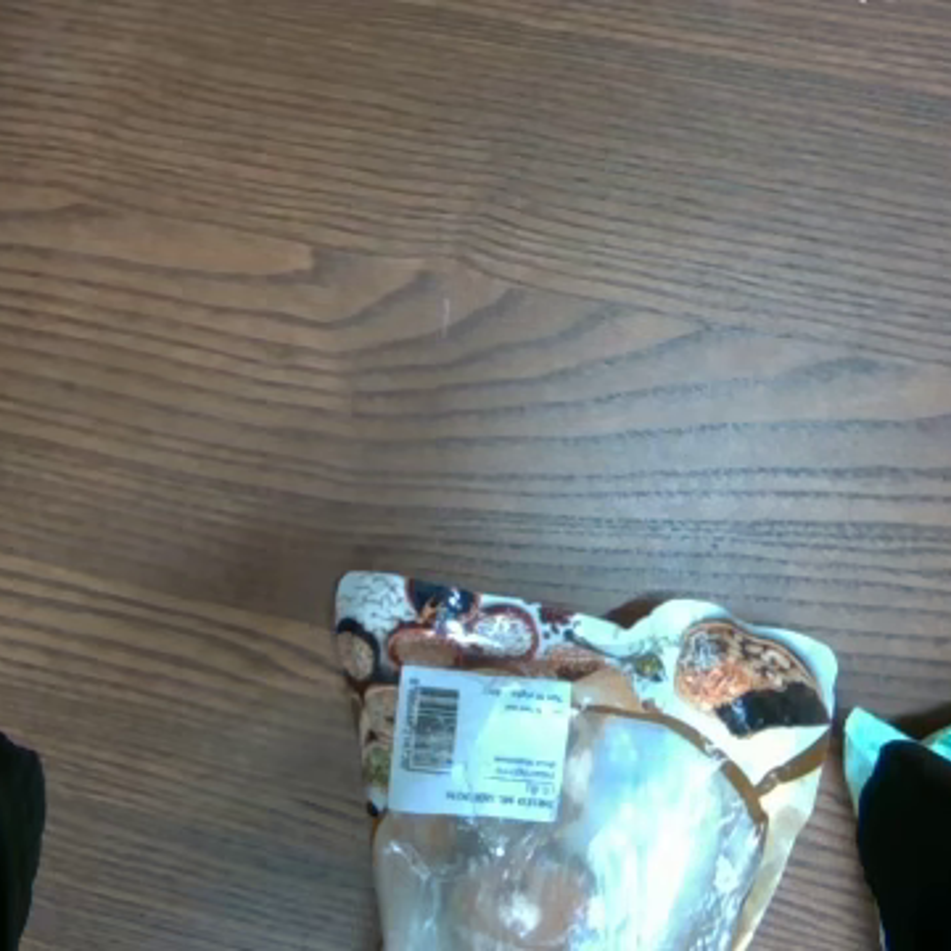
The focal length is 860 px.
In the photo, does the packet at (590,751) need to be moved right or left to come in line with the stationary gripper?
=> left
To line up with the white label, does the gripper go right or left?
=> right
